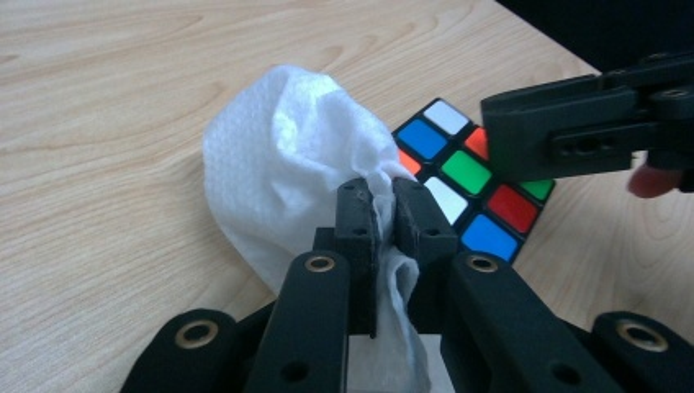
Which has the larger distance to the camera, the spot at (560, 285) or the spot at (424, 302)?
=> The spot at (560, 285)
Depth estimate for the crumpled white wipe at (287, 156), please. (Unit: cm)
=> 9.5 cm
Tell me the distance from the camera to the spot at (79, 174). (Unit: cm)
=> 14.4 cm
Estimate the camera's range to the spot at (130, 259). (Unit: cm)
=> 13.0 cm
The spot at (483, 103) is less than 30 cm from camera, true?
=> Yes
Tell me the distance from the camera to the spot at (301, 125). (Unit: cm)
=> 10.1 cm
